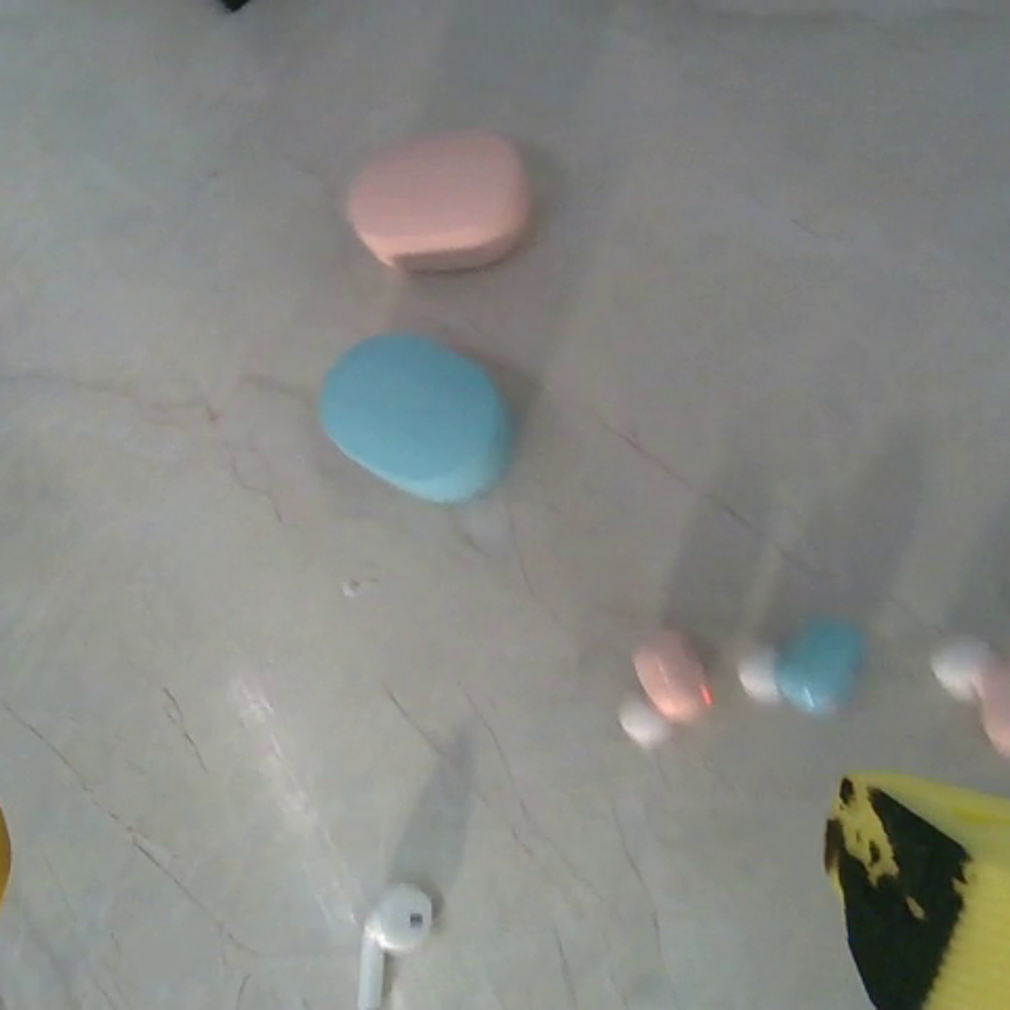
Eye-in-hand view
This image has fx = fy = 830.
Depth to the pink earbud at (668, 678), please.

197 mm

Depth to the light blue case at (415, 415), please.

236 mm

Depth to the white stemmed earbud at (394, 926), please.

211 mm

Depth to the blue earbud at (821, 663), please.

189 mm

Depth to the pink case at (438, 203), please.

258 mm

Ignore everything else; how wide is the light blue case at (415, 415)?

43 mm

